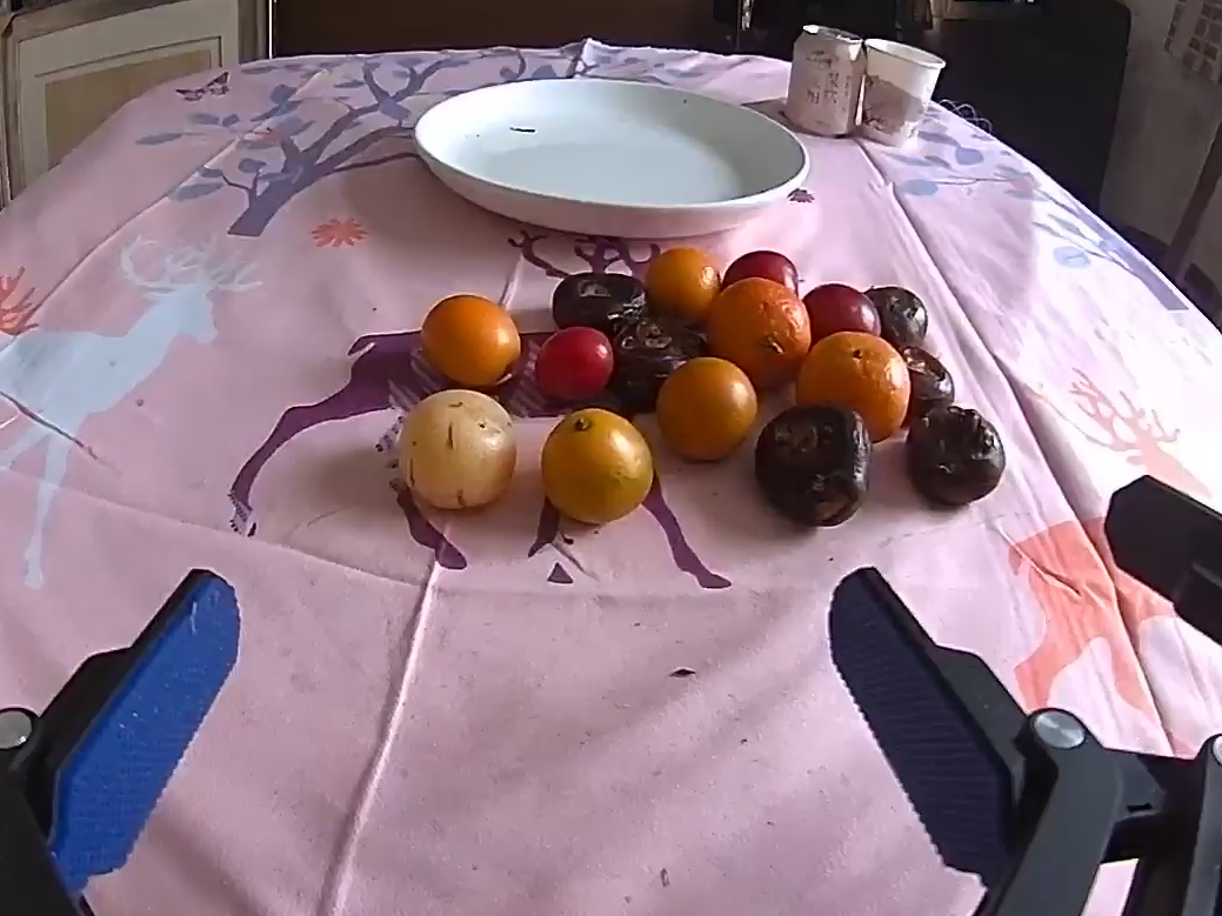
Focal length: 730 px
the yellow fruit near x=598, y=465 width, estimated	1.4 inches.
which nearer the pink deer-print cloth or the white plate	The pink deer-print cloth.
